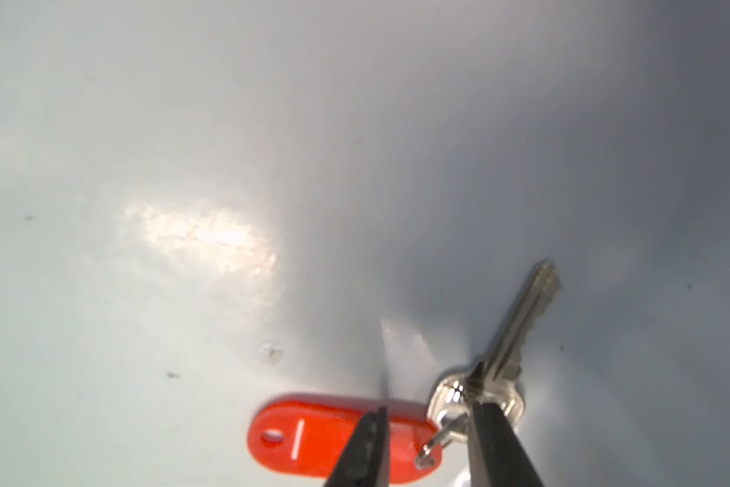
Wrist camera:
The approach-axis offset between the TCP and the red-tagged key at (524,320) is 1.4 cm.
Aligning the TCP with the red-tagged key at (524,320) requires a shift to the right.
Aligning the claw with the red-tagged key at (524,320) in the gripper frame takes 2.0 cm to the right and 2.5 cm up.
